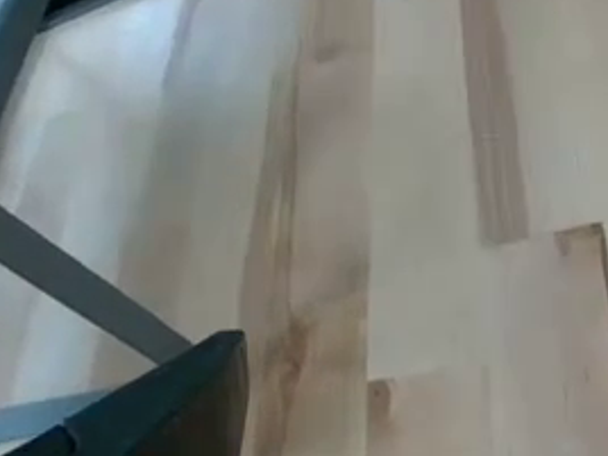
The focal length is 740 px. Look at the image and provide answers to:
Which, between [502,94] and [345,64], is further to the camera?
[345,64]

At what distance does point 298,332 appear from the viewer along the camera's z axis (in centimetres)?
28.1

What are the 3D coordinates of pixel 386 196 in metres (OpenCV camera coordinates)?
(0.034, -0.013, 0.295)

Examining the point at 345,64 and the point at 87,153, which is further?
the point at 87,153

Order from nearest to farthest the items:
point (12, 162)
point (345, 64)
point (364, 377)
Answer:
point (364, 377) → point (345, 64) → point (12, 162)

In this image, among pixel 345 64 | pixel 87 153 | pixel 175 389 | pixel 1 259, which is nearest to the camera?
pixel 175 389

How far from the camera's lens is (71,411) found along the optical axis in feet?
1.039

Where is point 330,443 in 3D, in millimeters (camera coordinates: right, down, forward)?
(9, 73, 248)

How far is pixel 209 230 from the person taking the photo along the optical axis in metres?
0.337

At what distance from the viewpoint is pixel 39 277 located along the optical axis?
216 mm

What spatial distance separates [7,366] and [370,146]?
0.197 metres

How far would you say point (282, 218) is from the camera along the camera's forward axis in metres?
0.318

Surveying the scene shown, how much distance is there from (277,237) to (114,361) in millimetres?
88

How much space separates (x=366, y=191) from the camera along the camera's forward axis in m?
0.302

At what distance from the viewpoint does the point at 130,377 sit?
312mm

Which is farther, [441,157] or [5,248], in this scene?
[441,157]

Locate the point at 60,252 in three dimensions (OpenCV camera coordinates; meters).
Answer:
(-0.070, 0.007, 0.222)

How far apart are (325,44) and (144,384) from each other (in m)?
0.304

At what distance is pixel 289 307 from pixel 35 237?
0.105m

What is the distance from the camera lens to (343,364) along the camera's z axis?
263 millimetres

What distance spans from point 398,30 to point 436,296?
5.82 inches

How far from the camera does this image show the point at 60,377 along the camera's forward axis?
333mm

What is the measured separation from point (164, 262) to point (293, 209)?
0.221ft
